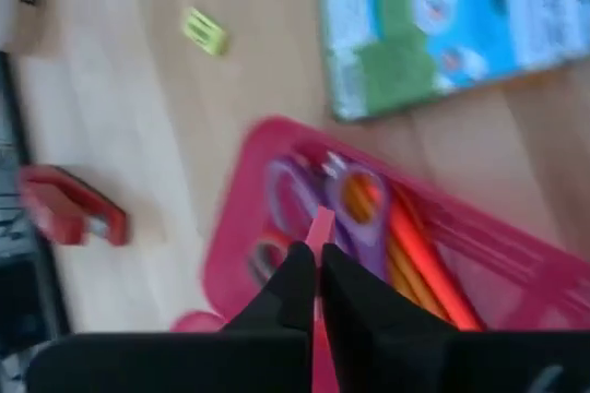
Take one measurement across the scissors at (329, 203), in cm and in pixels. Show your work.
Real span ≈ 7.8 cm
Endpoints: (266, 174), (385, 228)
Span in the image = √((385 − 266)² + (228 − 174)²) = 131 px
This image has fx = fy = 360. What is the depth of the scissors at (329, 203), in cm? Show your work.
Depth = focal length × real span ÷ span in the image = 360 × 7.8 ÷ 131 = 21.4 cm
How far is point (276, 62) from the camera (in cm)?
24.0
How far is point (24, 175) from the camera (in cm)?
40.2
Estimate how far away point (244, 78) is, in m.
0.258
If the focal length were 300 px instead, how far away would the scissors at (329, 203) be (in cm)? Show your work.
Depth = focal length × real span ÷ span in the image = 300 × 7.8 ÷ 131 = 17.9 cm
